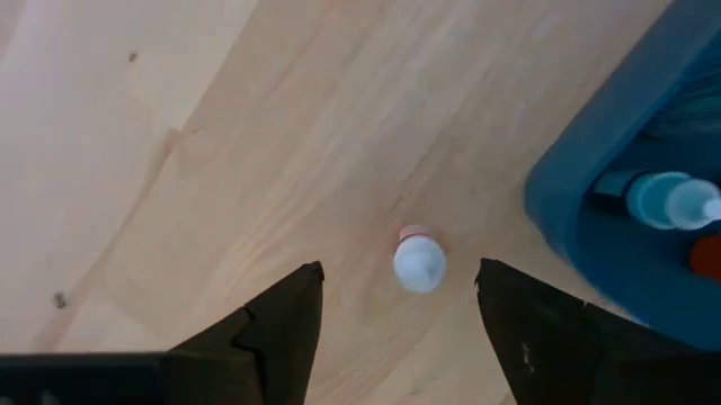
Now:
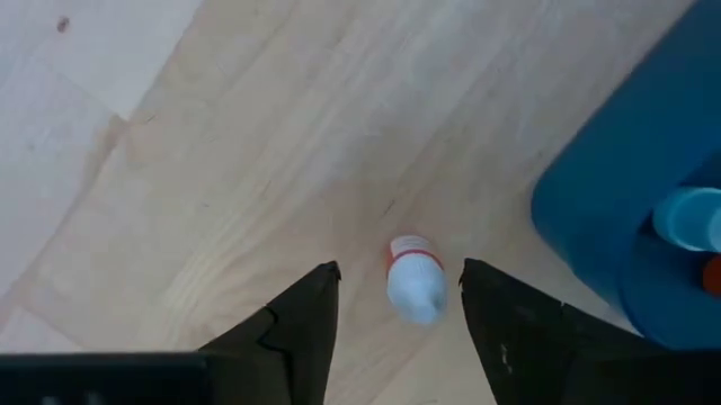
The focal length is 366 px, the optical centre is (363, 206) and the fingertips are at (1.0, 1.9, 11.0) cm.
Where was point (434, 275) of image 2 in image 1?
[431, 250]
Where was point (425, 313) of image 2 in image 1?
[424, 281]
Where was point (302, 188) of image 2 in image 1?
[324, 186]
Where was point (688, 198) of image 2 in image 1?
[653, 182]
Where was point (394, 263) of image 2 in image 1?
[400, 245]
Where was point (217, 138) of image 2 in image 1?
[254, 144]
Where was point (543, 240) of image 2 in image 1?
[536, 228]
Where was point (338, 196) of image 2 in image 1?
[354, 193]
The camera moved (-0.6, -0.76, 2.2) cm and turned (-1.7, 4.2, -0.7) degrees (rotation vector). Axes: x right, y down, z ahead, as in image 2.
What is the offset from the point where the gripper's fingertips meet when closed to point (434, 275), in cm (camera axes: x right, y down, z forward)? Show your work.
Same point in image 1: (431, 250)
Lens distortion: small
Without the rotation = (431, 250) rotated by (1.7, -4.2, 0.7) degrees = (403, 239)
Parallax in y = 239 - 275 = -36 px
Pixels from centre = 239 - 206 = 33 px
Depth = (focal length * move down - pixels from centre * move ahead) / parallax = (366 * (-0.76) - 33 * 2.2) / (-36) = (-278.16 - 72.6) / (-36) = -350.76 / (-36) = 9.7 cm
Right of the camera = (x - centre x) * depth / focal length = (434 - 363) * 9.7 / 366 = 1.9 cm
Down from the camera = (y - centre y) * depth / focal length = (275 - 206) * 9.7 / 366 = 1.8 cm
Offset = (right, down, depth) - fingertips = (1.9, 1.8, 9.7) - (1.0, 1.9, 11.0) = (0.9, -0.1, -1.3) cm
Between the fingers? yes
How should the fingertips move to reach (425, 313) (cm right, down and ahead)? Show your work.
Same point in image 1: (424, 281)
Lens distortion: small
Without the rotation = (424, 281) rotated by (1.7, -4.2, 0.7) degrees = (396, 270)
Parallax in y = 270 - 313 = -43 px
Pixels from centre = 270 - 206 = 64 px
Depth = (focal length * move down - pixels from centre * move ahead) / parallax = (366 * (-0.76) - 64 * 2.2) / (-43) = (-278.16 - 140.8) / (-43) = -418.96 / (-43) = 9.7 cm
Right of the camera = (x - centre x) * depth / focal length = (425 - 363) * 9.7 / 366 = 1.6 cm
Down from the camera = (y - centre y) * depth / focal length = (313 - 206) * 9.7 / 366 = 2.8 cm
Offset = (right, down, depth) - fingertips = (1.6, 2.8, 9.7) - (1.0, 1.9, 11.0) = (0.6, 0.9, -1.3) cm
Between the fingers? yes
